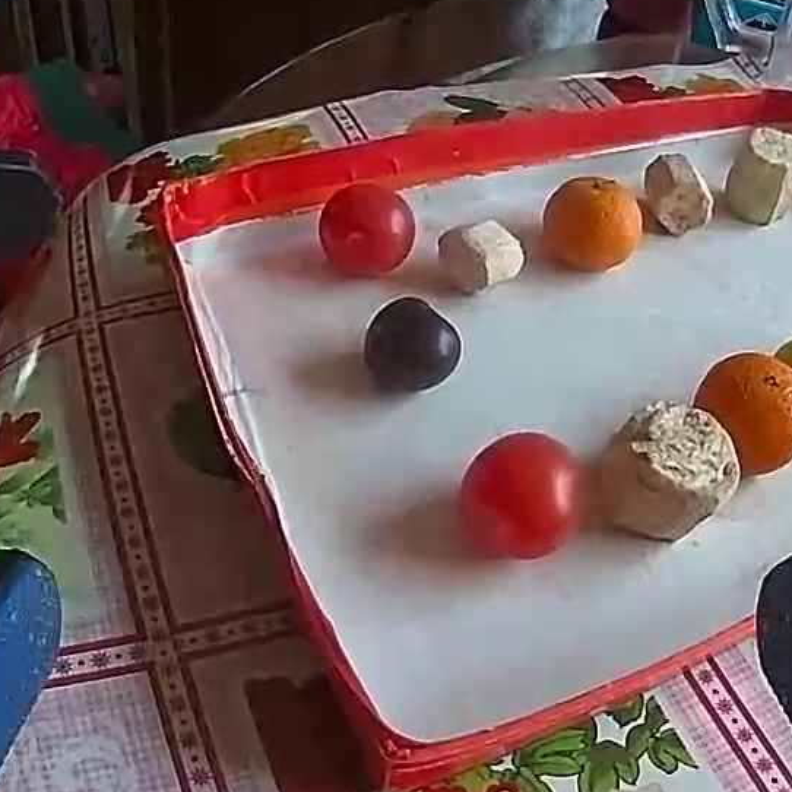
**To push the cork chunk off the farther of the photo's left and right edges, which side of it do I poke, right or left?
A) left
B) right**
B

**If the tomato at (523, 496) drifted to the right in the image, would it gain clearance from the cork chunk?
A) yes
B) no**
B

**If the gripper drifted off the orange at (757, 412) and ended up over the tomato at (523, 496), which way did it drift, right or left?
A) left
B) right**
A

